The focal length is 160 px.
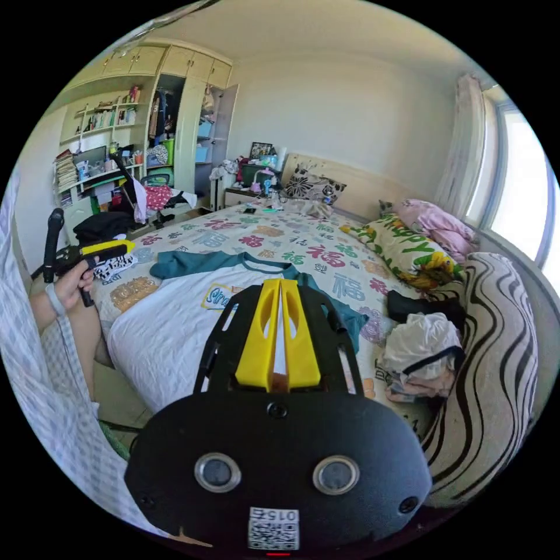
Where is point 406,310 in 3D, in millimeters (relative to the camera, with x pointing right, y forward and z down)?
(460, 480, 96)

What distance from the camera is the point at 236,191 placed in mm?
1739

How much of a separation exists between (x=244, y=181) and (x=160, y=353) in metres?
2.071

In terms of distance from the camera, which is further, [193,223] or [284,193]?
[284,193]

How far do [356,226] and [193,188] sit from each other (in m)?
2.350

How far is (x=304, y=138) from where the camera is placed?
156.3cm

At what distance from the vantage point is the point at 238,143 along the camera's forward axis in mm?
1861

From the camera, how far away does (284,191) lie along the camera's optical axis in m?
1.661

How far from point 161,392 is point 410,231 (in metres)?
1.393

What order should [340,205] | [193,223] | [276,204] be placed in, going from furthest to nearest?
[340,205] → [276,204] → [193,223]

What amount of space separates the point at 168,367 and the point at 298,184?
1.836 meters

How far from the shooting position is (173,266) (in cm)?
50.3

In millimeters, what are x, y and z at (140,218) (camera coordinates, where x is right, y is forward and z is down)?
(-979, 863, -458)

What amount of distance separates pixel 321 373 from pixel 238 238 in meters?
0.791

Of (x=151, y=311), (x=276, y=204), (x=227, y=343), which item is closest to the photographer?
(x=227, y=343)

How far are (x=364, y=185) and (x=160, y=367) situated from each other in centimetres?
219.1

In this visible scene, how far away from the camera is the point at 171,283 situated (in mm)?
450

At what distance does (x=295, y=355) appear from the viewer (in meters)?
0.068

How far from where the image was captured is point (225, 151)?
77.07 inches

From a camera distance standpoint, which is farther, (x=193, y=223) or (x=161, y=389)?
(x=193, y=223)

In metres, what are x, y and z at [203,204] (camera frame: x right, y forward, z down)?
(-1.251, 2.413, -1.322)

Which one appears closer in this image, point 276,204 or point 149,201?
point 149,201

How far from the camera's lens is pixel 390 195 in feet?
4.782
